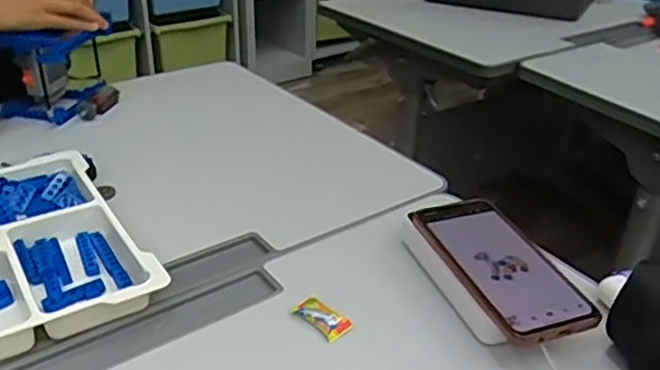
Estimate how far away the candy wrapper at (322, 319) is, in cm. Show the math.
Edge pixels: (302, 301), (344, 335)
Physical span across the view ≈ 4.2 cm
Span in pixels = √((344 − 302)² + (335 − 301)²) = 54 px
Focal length ≈ 650 px
Distance from the camera = focal length × physical span ÷ span in pixels = 650 × 4.2 ÷ 54 = 50.6 cm
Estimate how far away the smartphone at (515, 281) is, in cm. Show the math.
Edge pixels: (419, 209), (553, 340)
Physical span across the view ≈ 14.8 cm
Span in pixels = √((553 − 419)² + (340 − 209)²) = 187 px
Distance from the camera = focal length × physical span ÷ span in pixels = 650 × 14.8 ÷ 187 = 51.4 cm
